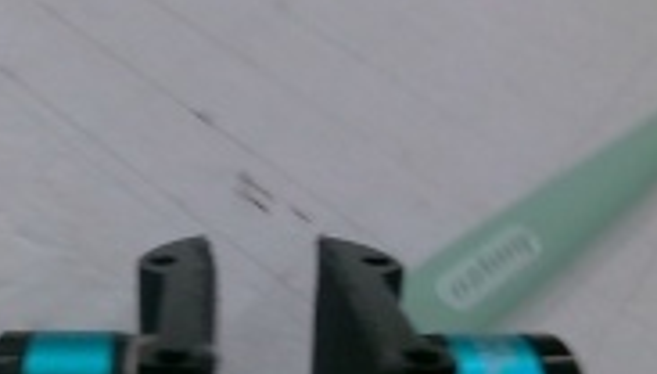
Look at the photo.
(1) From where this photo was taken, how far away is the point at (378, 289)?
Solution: roughly 9.0 centimeters
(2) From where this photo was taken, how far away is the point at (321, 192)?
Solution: roughly 15.3 centimeters
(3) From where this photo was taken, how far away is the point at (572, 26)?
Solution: roughly 20.6 centimeters
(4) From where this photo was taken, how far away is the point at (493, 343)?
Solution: roughly 8.5 centimeters
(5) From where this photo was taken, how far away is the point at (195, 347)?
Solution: roughly 7.4 centimeters
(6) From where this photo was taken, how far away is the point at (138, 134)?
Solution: roughly 15.2 centimeters
